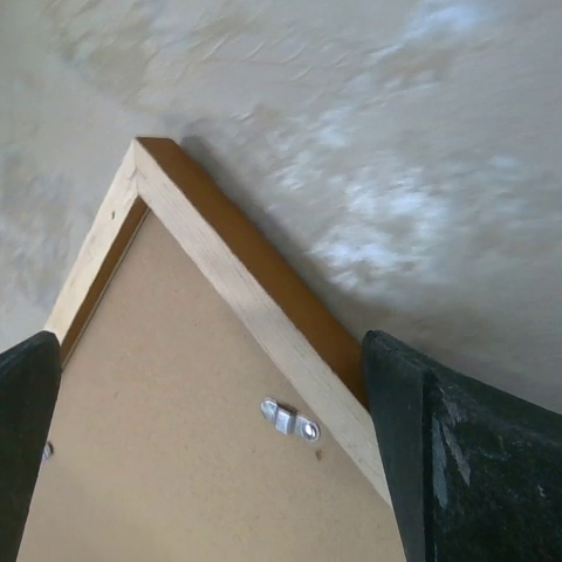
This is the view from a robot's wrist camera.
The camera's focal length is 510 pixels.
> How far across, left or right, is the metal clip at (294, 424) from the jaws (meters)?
right: 0.03
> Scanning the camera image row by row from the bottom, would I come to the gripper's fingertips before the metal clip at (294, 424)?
no
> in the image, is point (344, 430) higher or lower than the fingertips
lower
